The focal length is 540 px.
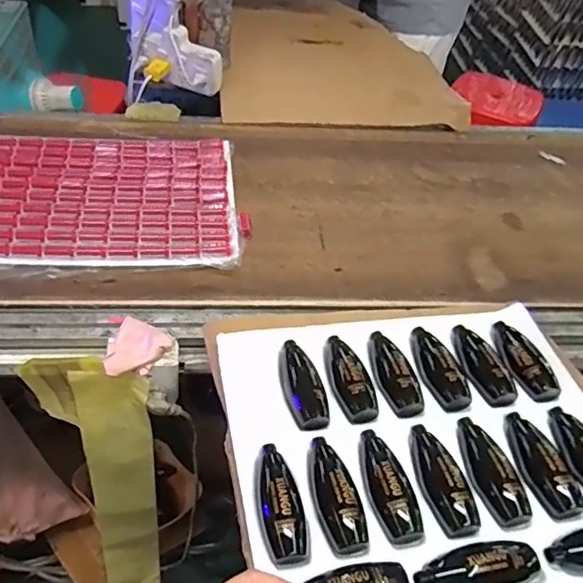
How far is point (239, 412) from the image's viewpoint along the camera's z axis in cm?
52.8

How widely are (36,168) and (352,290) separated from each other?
53.2 centimetres

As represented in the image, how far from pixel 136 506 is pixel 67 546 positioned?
1.167ft

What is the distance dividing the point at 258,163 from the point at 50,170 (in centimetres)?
34.4

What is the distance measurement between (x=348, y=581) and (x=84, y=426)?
43.3cm

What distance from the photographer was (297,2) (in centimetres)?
153.3

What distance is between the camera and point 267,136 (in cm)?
100.5

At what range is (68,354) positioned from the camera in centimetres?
64.2

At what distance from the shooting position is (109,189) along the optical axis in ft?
2.70

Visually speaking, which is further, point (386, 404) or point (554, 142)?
point (554, 142)

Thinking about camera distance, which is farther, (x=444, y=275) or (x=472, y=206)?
(x=472, y=206)

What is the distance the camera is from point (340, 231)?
2.847 feet

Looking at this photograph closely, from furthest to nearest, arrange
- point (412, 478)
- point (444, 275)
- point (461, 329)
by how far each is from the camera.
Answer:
point (444, 275) > point (461, 329) > point (412, 478)

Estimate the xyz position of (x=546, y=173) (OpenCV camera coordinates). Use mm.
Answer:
(463, -214, 1066)

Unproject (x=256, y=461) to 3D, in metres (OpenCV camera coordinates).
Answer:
(-0.033, 0.158, 0.496)

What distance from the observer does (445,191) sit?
990 mm

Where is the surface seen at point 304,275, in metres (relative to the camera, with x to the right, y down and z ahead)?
(0.017, -0.022, 0.784)

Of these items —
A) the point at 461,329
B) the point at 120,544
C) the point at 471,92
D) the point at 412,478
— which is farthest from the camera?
the point at 471,92

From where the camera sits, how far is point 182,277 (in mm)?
730

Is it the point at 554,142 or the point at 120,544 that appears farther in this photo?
the point at 554,142

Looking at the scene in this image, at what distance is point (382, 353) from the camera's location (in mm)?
611

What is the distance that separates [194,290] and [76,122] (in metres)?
0.46

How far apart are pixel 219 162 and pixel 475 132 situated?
1.763 feet
